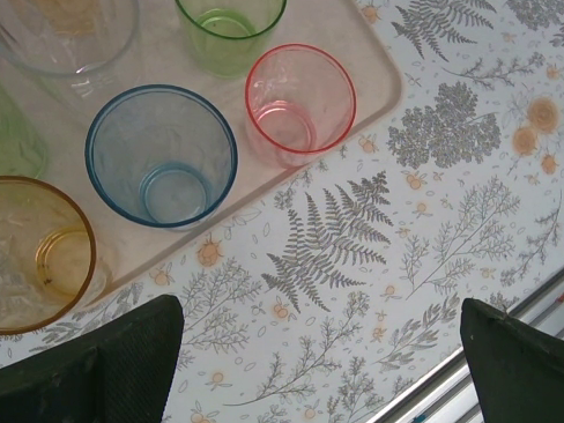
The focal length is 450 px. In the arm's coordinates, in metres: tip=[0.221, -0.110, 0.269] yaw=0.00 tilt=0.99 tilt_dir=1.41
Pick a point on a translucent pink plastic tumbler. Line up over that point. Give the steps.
Translucent pink plastic tumbler: at (301, 95)
Going straight down, the gripper lands at: (252, 300)
Offset right in the image ≈ 0.035 m
Offset up in the image ≈ 0.178 m
Image right, in the arm's axes = (cos(yaw), sin(yaw)) = (cos(0.00), sin(0.00)) = (1.000, 0.000)
Image up, in the arm's axes = (-sin(yaw), cos(yaw)) = (0.000, 1.000)
Move = offset right × image right + offset up × image up = 0.035 × (1.000, 0.000) + 0.178 × (0.000, 1.000) = (0.035, 0.178) m
Target = tip + move = (0.221, -0.110) + (0.035, 0.178) = (0.256, 0.068) m
Length of the move = √(0.035² + 0.178²) = 0.181 m
Lined up already (within 0.02 m)? 0.181 ≥ 0.02, so no
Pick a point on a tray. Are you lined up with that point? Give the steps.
Tray: at (324, 17)
Going straight down, the gripper lands at: (252, 300)
Offset right in the image ≈ 0.063 m
Offset up in the image ≈ 0.273 m
Image right, in the arm's axes = (cos(yaw), sin(yaw)) = (cos(0.00), sin(0.00)) = (1.000, 0.000)
Image up, in the arm's axes = (-sin(yaw), cos(yaw)) = (0.000, 1.000)
Move = offset right × image right + offset up × image up = 0.063 × (1.000, 0.000) + 0.273 × (0.000, 1.000) = (0.063, 0.273) m
Target = tip + move = (0.221, -0.110) + (0.063, 0.273) = (0.284, 0.163) m
Length of the move = √(0.063² + 0.273²) = 0.280 m
Lined up (within 0.02 m)? 0.280 ≥ 0.02, so no
